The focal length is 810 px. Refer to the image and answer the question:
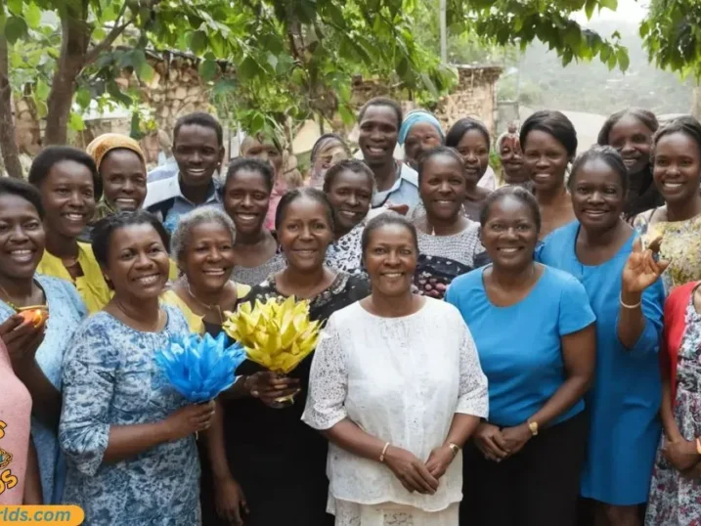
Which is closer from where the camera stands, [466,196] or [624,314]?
[624,314]

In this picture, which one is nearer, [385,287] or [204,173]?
[385,287]

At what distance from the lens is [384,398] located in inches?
117

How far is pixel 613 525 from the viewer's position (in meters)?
3.41

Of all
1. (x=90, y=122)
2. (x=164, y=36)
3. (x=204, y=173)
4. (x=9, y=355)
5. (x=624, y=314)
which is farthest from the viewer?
(x=90, y=122)

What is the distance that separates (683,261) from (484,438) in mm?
1220

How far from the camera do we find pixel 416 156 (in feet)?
18.0

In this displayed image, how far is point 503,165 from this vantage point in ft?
17.9

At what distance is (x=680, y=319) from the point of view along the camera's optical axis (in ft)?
10.4

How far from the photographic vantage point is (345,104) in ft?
13.6

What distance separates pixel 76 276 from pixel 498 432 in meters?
1.88

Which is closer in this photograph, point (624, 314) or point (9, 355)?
point (9, 355)

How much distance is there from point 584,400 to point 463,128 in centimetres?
215

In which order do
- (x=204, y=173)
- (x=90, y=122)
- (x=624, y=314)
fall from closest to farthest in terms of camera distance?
(x=624, y=314) → (x=204, y=173) → (x=90, y=122)

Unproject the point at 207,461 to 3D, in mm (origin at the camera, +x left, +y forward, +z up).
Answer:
(578, 3339, -809)

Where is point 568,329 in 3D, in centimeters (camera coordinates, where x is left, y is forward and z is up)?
(-86, 313, -26)

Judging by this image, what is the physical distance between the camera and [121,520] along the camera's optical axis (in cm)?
284

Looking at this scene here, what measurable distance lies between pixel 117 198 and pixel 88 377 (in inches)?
59.3

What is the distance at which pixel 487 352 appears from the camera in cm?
318

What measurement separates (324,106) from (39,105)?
1.74m

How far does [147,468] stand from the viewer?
2.89 meters

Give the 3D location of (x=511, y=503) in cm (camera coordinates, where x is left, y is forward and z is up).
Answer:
(-67, 332, -100)

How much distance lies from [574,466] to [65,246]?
2331mm
